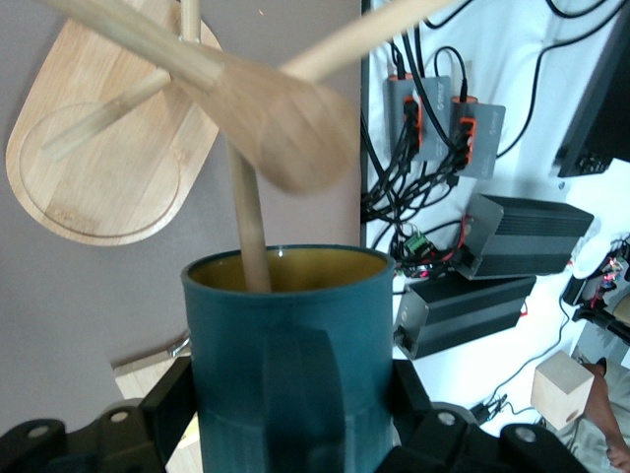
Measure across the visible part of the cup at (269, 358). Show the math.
Physical size ≈ 6.6 cm
Edges: (192, 358), (392, 358)
Apparent size = 392 - 192 = 200 px
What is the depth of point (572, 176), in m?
0.607
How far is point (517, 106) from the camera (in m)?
0.520
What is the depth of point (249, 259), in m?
0.134
